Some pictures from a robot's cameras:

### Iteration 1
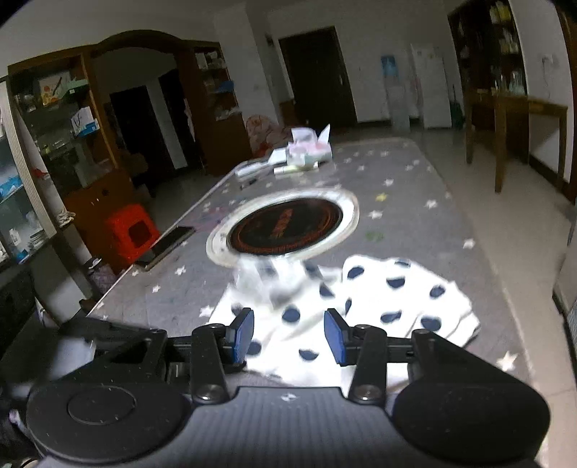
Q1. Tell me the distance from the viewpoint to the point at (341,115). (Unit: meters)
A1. approx. 4.34 meters


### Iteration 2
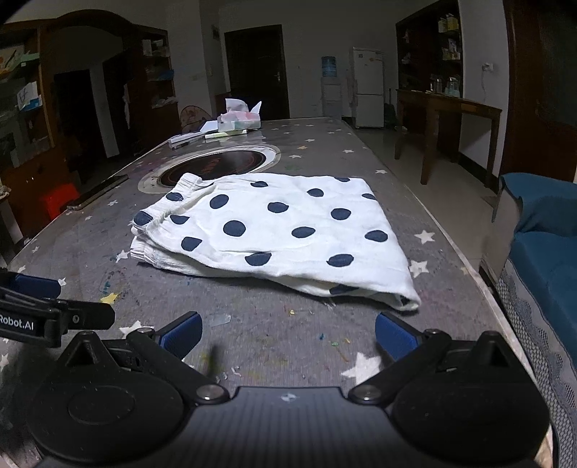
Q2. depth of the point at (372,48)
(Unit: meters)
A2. approx. 3.54 meters

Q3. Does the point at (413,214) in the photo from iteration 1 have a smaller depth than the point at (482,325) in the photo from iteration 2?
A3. no

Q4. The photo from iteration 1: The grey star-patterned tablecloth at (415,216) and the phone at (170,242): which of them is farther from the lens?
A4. the phone

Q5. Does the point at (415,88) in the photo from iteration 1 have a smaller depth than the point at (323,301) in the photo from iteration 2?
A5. no

